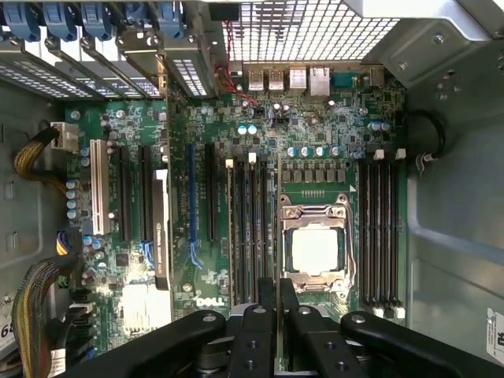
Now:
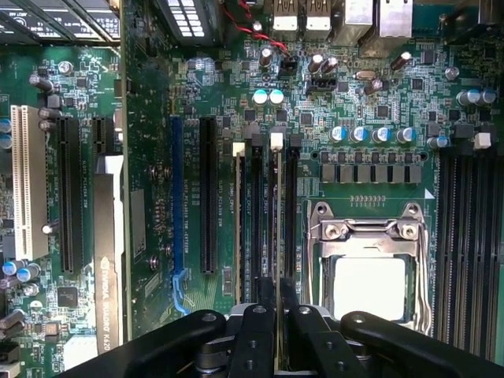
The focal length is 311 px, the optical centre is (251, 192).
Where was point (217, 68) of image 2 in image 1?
[215, 112]
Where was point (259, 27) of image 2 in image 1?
[240, 88]
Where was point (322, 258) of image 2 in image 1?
[284, 230]
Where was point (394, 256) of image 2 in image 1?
[330, 228]
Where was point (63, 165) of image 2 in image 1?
[121, 175]
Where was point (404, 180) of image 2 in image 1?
[334, 180]
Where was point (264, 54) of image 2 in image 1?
[244, 104]
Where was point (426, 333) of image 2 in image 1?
[353, 278]
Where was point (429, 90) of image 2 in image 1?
[350, 122]
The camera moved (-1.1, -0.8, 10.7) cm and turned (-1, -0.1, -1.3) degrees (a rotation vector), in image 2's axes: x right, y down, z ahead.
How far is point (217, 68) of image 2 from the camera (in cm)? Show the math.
In image 1: (215, 112)
Lens distortion: small
With the camera's turn undone = (215, 112) rotated by (1, 0.1, 1.3) degrees = (217, 105)
Parallax in y = 105 - 68 = 37 px
Pixels from centre = 105 - 192 = -87 px
Depth = (focal length * move down - pixels from centre * move ahead) / parallax = (311 * (-0.8) - (-87) * 10.7) / 37 = (-248.8 - (-930.9)) / 37 = 682.1 / 37 = 18.4 cm
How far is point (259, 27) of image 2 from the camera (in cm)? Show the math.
In image 1: (240, 88)
Lens distortion: small
With the camera's turn undone = (240, 88) rotated by (1, 0.1, 1.3) degrees = (243, 82)
Parallax in y = 82 - 27 = 55 px
Pixels from centre = 82 - 192 = -110 px
Depth = (focal length * move down - pixels from centre * move ahead) / parallax = (311 * (-0.8) - (-110) * 10.7) / 55 = (-248.8 - (-1177)) / 55 = 928.2 / 55 = 16.9 cm
